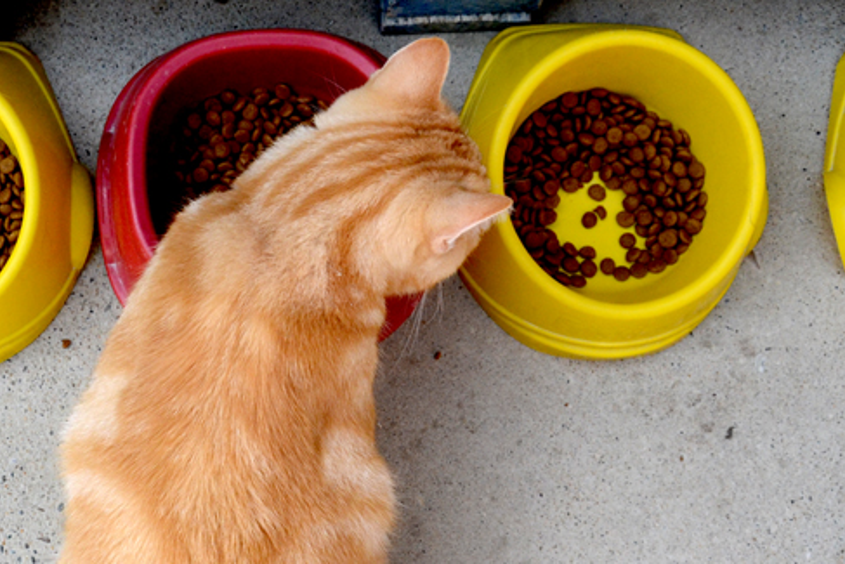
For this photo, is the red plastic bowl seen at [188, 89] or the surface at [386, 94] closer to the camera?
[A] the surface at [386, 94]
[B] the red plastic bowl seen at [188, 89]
A
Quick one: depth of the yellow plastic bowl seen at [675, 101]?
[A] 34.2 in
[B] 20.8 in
B
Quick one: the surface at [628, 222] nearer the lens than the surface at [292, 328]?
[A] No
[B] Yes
A
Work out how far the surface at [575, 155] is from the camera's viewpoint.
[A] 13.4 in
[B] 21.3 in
B
